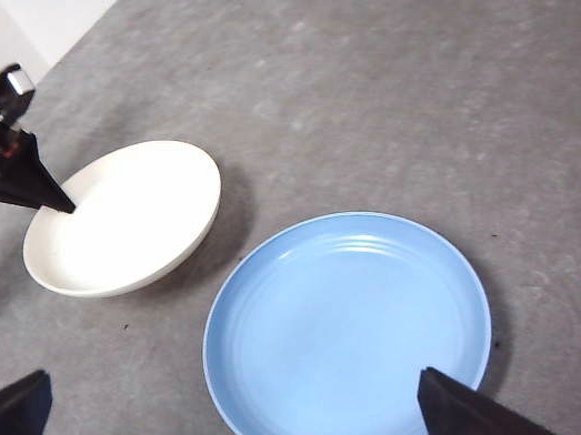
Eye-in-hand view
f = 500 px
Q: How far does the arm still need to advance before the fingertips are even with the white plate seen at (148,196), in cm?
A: 39.9 centimetres
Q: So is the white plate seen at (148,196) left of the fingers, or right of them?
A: left
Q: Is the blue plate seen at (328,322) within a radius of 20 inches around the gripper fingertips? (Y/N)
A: Y
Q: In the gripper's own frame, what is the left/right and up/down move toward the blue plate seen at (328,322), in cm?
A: 7.0 centimetres to the right; 10.4 centimetres down
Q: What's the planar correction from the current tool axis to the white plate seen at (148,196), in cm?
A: 8.8 centimetres to the left; 4.8 centimetres down
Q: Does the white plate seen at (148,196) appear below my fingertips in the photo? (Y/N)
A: N
